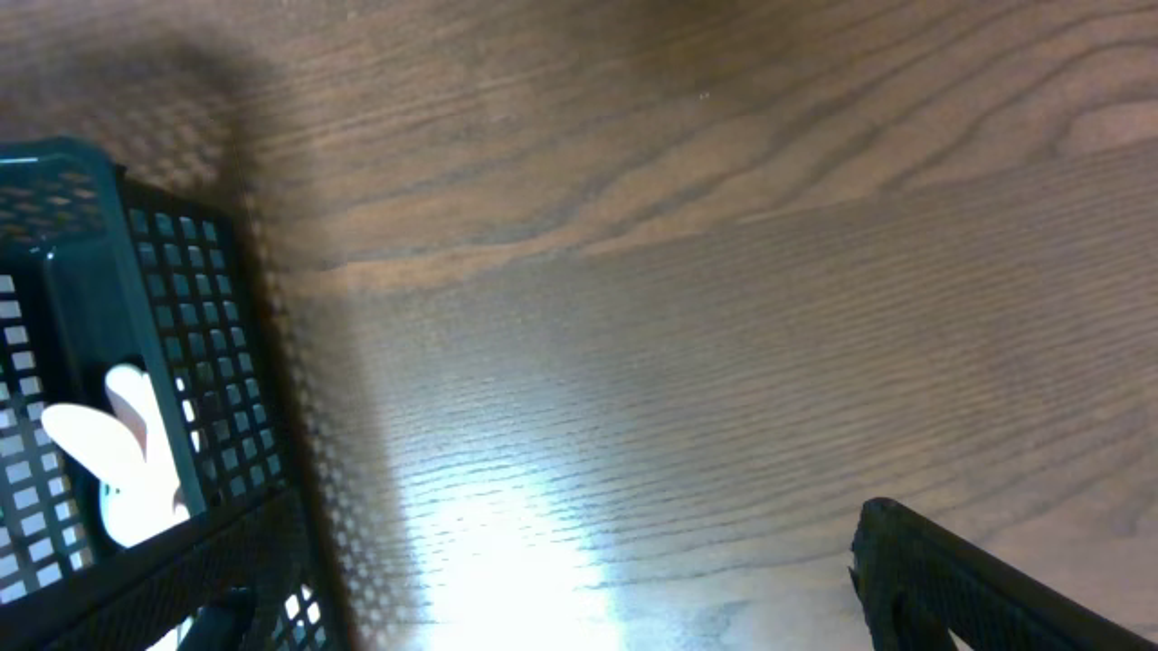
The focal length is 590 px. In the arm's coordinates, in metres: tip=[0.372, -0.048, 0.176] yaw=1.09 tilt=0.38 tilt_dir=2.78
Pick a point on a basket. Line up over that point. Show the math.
Basket: pixel (91, 237)
Where the gripper would land: (594, 377)
Offset right in the image: about -0.244 m
Offset up in the image: about 0.066 m
Image right, in the arm's axes = (cos(yaw), sin(yaw)) = (cos(1.09), sin(1.09)) = (0.462, 0.887)
Image up, in the arm's axes = (-sin(yaw), cos(yaw)) = (-0.887, 0.462)
Move = offset right * image right + offset up * image up = -0.244 * (0.462, 0.887) + 0.066 * (-0.887, 0.462) = (-0.171, -0.186) m
New position = tip + move = (0.372, -0.048) + (-0.171, -0.186) = (0.201, -0.234) m
Distance to move = sqrt((-0.171)^2 + (-0.186)^2) = 0.253 m
Lined up before moving (within 0.02 m)? 0.253 >= 0.02, so no
